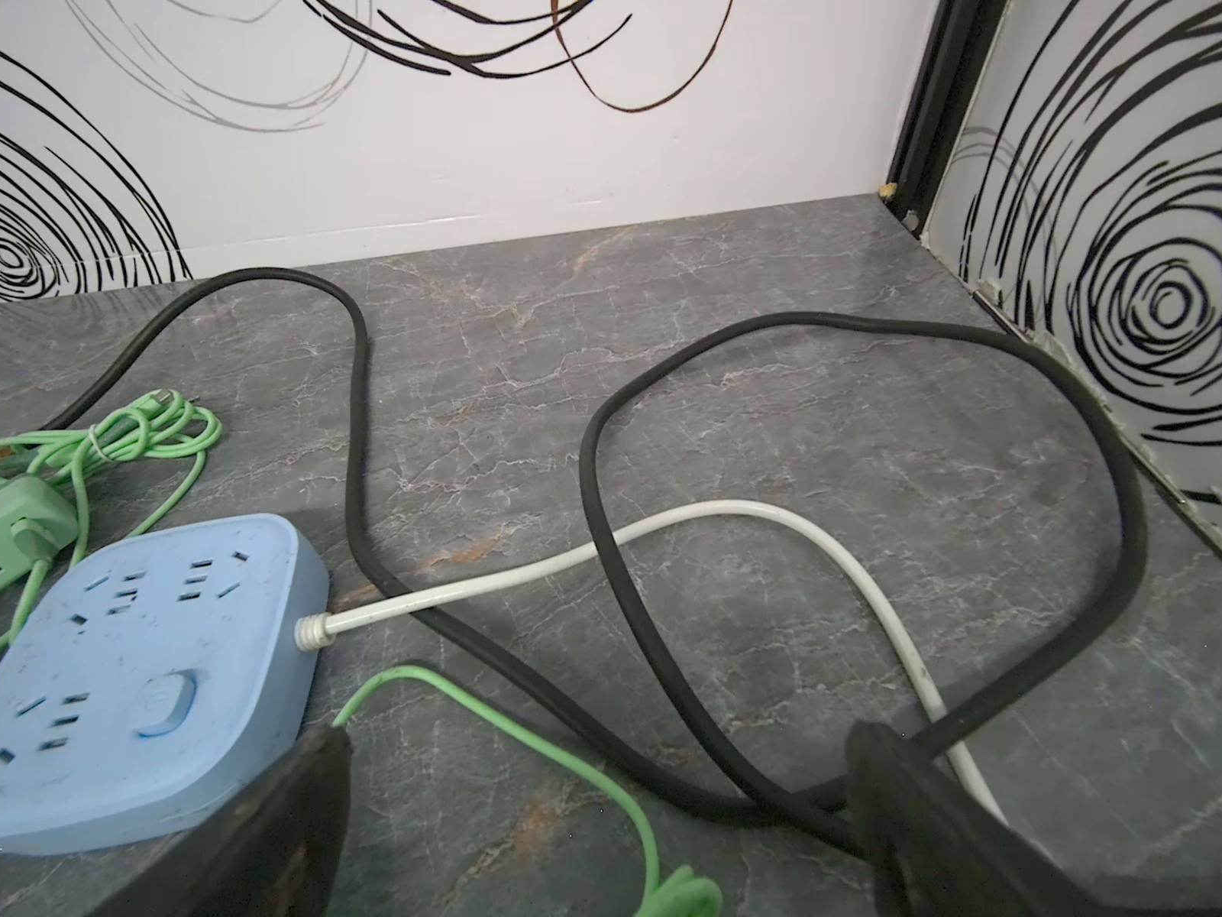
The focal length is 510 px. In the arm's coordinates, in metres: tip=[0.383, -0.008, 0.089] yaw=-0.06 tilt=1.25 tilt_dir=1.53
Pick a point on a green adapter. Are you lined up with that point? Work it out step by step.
Green adapter: pixel (16, 526)
Where the gripper would land, going straight down: (616, 844)
Error right in the picture ≈ -0.245 m
Error up in the picture ≈ 0.095 m
Picture right, in the arm's axes = (cos(yaw), sin(yaw)) = (cos(-0.06), sin(-0.06)) = (0.998, -0.060)
Picture up, in the arm's axes = (-sin(yaw), cos(yaw)) = (0.060, 0.998)
Move = error right · picture right + error up · picture up = -0.245 · (0.998, -0.060) + 0.095 · (0.060, 0.998) = (-0.239, 0.110) m
Target = tip + move = (0.383, -0.008) + (-0.239, 0.110) = (0.144, 0.102) m
Length of the move = √((-0.239)² + 0.110²) = 0.263 m
Lined up (within 0.02 m)? 0.263 ≥ 0.02, so no
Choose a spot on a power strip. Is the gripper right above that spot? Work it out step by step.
Power strip: pixel (138, 708)
Where the gripper would land, going straight down: (616, 844)
Error right in the picture ≈ -0.145 m
Error up in the picture ≈ 0.027 m
Picture right, in the arm's axes = (cos(yaw), sin(yaw)) = (cos(-0.06), sin(-0.06)) = (0.998, -0.060)
Picture up, in the arm's axes = (-sin(yaw), cos(yaw)) = (0.060, 0.998)
Move = error right · picture right + error up · picture up = -0.145 · (0.998, -0.060) + 0.027 · (0.060, 0.998) = (-0.143, 0.036) m
Target = tip + move = (0.383, -0.008) + (-0.143, 0.036) = (0.240, 0.028) m
Length of the move = √((-0.143)² + 0.036²) = 0.147 m
Lined up (within 0.02 m)? 0.147 ≥ 0.02, so no
